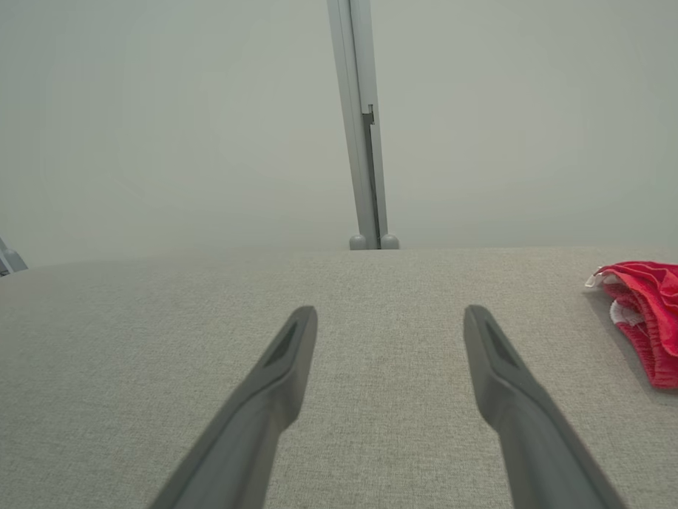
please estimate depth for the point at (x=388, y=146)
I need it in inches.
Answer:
about 28.5 in
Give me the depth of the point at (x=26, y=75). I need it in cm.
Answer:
about 81.8 cm
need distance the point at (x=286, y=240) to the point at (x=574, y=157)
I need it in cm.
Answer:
about 62.5 cm
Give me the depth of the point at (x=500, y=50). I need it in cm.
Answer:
about 60.0 cm
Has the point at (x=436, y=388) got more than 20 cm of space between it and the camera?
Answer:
yes
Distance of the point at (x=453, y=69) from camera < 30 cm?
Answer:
no
